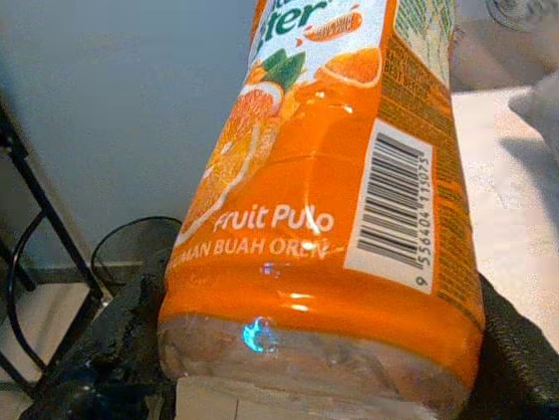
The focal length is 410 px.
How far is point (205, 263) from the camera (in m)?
0.065
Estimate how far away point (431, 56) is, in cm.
9.5
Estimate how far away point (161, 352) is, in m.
0.072
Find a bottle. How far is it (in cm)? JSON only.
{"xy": [323, 290], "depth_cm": 5.7}
